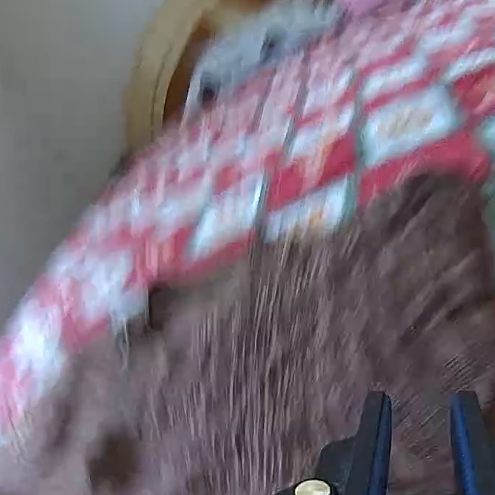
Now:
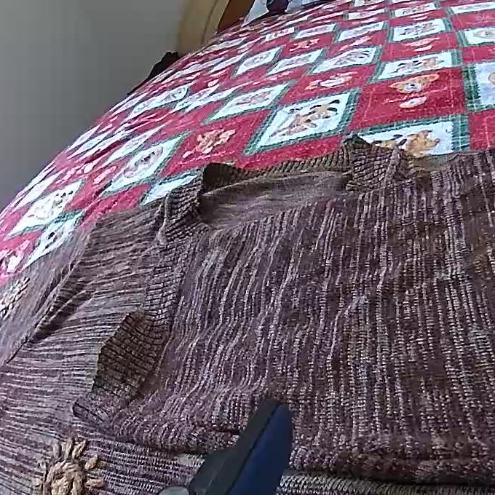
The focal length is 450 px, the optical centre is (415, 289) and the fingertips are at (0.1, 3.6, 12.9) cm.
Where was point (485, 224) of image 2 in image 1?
[348, 287]
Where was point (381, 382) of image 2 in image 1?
[268, 449]
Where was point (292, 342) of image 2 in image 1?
[211, 429]
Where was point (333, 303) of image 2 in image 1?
[238, 389]
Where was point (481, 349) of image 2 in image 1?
[337, 407]
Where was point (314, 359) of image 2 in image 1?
[224, 440]
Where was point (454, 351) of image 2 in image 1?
[317, 412]
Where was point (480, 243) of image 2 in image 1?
[343, 307]
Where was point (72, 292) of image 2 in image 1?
[66, 418]
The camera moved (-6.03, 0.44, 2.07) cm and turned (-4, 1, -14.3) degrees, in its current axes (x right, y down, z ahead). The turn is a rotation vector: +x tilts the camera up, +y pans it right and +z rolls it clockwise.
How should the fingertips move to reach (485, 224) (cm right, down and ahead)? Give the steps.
Same point in image 1: (348, 287)
Lens distortion: small
Without the rotation = (348, 287) rotated by (4, -1, 14.3) degrees = (346, 238)
Parallax in x = 346 - 485 = -139 px
Pixels from centre = 346 - 415 = -69 px
Depth = (focal length * move right - pixels from centre * move ahead) / parallax = (450 * (-6.03) - (-69) * 2.07) / (-139) = (-2713.5 - (-142.83)) / (-139) = -2570.67 / (-139) = 18.5 cm
Right of the camera = (x - centre x) * depth / focal length = (485 - 415) * 18.5 / 450 = 2.9 cm
Down from the camera = (y - centre y) * depth / focal length = (224 - 289) * 18.5 / 450 = -2.7 cm
Offset = (right, down, depth) - fingertips = (2.9, -2.7, 18.5) - (0.1, 3.6, 12.9) = (2.8, -6.3, 5.6) cm
Would the fingertips close on that exact spot? no
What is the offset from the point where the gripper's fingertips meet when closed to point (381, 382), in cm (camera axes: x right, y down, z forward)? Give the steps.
Same point in image 1: (268, 449)
Lens distortion: too large to triangulate
Estimated depth ≈ 14.1 cm
Right of the camera = (x - centre x) * depth / focal length = (381 - 415) * 14.1 / 450 = -1.1 cm
Down from the camera = (y - centre y) * depth / focal length = (382 - 289) * 14.1 / 450 = 2.9 cm
Offset = (right, down, depth) - fingertips = (-1.1, 2.9, 14.1) - (0.1, 3.6, 12.9) = (-1.2, -0.7, 1.2) cm
Would the fingertips close on that exact spot? maybe
